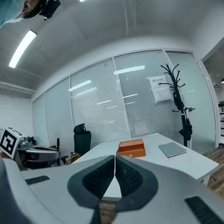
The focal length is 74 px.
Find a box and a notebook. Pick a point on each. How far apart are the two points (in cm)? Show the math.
Box: at (131, 148), depth ≈ 67.4 cm
Notebook: at (172, 149), depth ≈ 46.1 cm
Offset in the image plane ≈ 28.6 cm
Depth offset = 67.4 - 46.1 = 21.3 cm
Straight-line distance = √(offset in the image plane² + depth offset²) = √(28.6² + 21.3²) = 35.7 cm
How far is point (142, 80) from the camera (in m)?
1.193
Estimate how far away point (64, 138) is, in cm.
153.7
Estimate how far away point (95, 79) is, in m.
1.390
